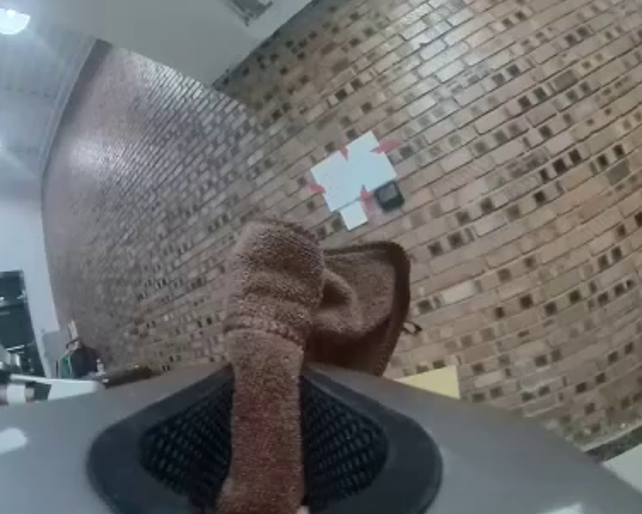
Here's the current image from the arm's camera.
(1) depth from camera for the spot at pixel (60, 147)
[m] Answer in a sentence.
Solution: That's 2.88 metres.
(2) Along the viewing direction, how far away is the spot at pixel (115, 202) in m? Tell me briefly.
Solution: Close to 1.89 metres.
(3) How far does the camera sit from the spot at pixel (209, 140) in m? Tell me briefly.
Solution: 1.32 metres, roughly.
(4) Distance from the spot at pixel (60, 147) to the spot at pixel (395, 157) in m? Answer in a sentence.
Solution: That's roughly 5.42 metres.
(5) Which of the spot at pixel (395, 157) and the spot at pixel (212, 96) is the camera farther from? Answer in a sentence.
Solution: The farther one is the spot at pixel (212, 96).
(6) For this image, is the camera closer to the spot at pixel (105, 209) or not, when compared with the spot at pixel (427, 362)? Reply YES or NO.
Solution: NO
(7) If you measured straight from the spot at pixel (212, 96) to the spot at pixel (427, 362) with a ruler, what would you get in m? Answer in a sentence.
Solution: It comes to 1.75 metres.
